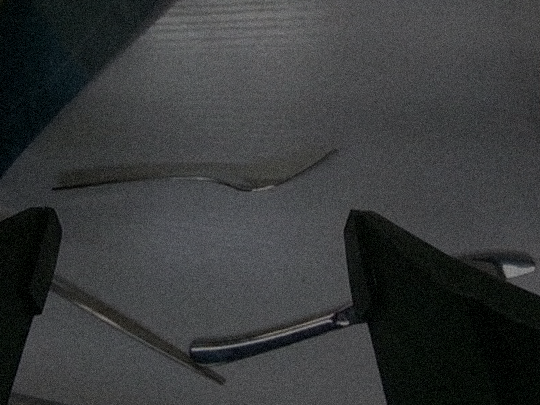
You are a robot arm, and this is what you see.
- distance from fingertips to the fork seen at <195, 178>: 18.7 cm
